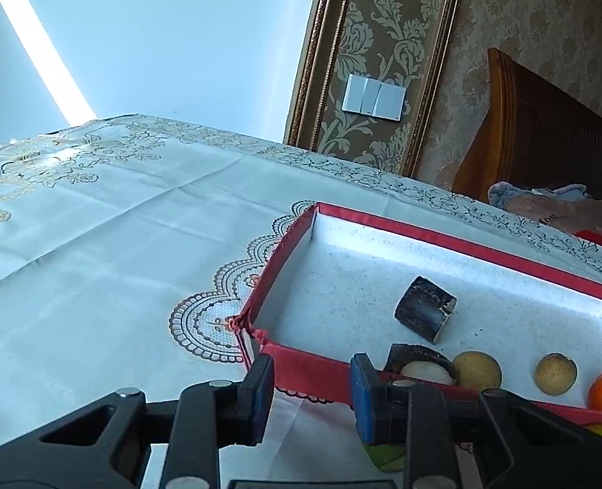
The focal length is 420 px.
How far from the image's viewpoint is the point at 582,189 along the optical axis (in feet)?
4.793

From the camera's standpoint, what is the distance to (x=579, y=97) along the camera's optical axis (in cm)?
147.9

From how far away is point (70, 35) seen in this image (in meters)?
0.672

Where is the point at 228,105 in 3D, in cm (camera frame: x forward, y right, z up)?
(87.5, -15.8, 30.3)

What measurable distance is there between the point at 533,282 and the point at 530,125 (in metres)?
1.096

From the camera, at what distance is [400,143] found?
1.068m

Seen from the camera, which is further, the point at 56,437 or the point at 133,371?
the point at 133,371

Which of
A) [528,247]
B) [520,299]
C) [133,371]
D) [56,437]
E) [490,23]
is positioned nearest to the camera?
[56,437]

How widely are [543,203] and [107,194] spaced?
46.21 inches

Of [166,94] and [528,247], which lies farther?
[166,94]

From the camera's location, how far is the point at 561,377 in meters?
0.219

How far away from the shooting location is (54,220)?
1.005ft

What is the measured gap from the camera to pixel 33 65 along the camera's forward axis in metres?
0.663

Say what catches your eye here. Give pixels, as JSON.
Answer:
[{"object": "red box", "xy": [462, 239]}]

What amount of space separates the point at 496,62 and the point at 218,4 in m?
0.847

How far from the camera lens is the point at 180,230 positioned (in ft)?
1.104

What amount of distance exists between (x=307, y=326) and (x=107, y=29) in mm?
765

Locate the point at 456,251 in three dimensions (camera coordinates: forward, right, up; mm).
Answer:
(351, 135, -5)
